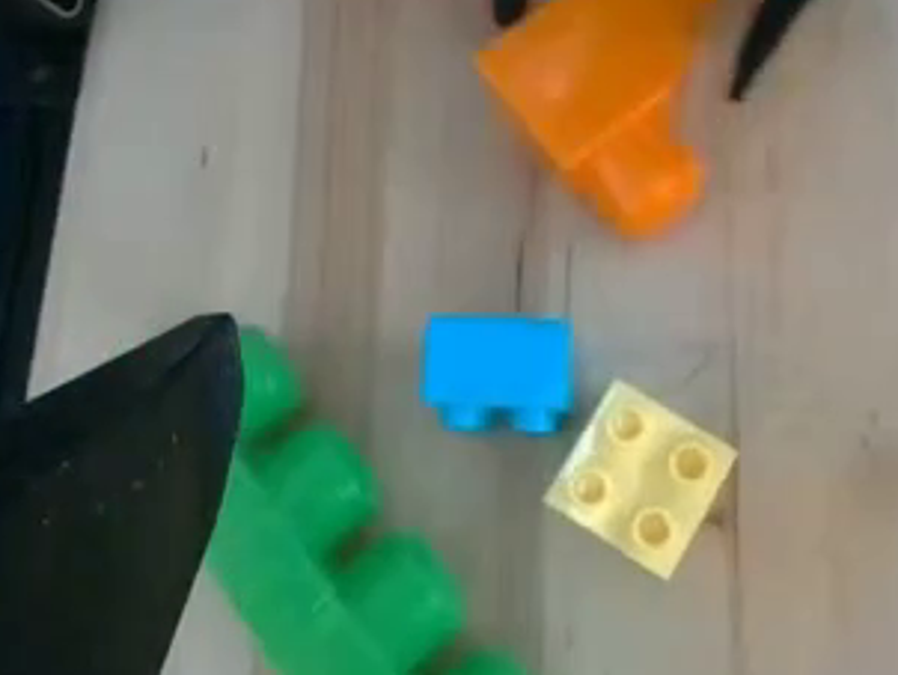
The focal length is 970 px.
Tearing strips off a print of this image starting at its top, which of the yellow block @ [640, 474] or the blue block @ [498, 358] is torn away first?
=> the blue block
Is it wrong to say the green plastic brick @ [352, 608] isn't to the right of the yellow block @ [640, 474]?
=> no
For a person facing the camera, which one is on their right, the green plastic brick @ [352, 608] or the yellow block @ [640, 474]?
=> the green plastic brick
